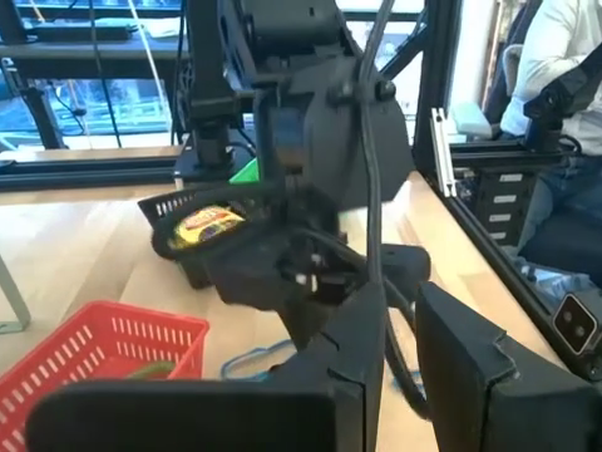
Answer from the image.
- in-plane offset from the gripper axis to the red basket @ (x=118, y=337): left: 22 centimetres and down: 15 centimetres
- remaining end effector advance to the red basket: 20 centimetres
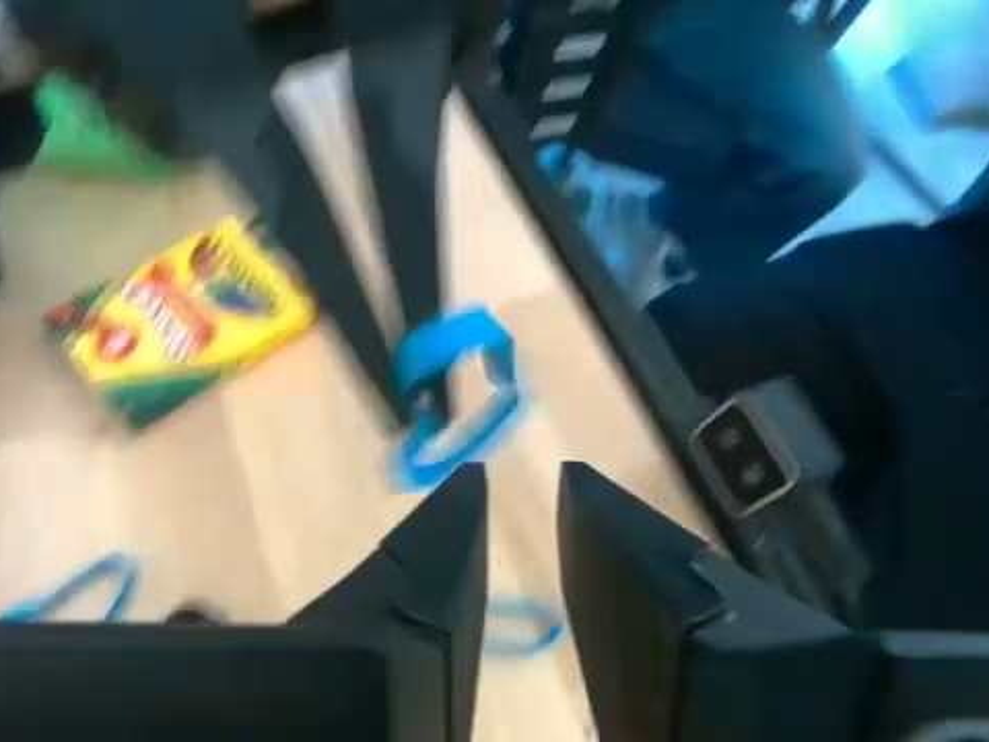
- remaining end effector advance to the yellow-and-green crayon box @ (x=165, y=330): 19 centimetres
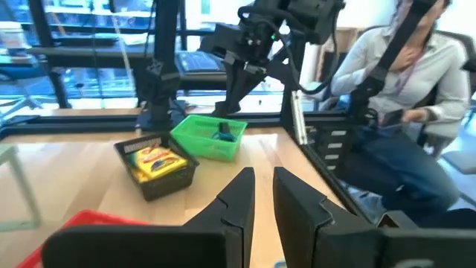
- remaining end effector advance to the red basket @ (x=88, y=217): 16 centimetres
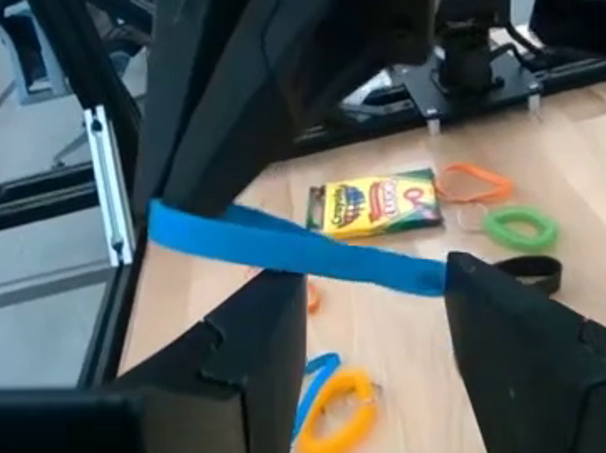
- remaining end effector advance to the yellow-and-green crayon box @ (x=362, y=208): 34 centimetres
